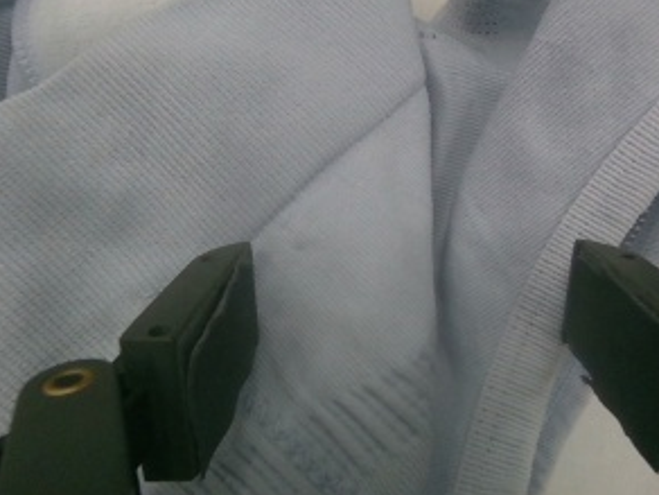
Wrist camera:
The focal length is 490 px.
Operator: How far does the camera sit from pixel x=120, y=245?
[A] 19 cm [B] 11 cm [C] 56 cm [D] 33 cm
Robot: B
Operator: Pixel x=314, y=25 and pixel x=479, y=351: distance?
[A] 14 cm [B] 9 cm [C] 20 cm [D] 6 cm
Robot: B
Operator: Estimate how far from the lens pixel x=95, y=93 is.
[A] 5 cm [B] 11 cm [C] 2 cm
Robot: B
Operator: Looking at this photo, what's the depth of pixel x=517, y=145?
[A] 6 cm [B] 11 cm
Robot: B
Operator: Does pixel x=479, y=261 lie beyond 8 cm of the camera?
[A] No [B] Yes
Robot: B
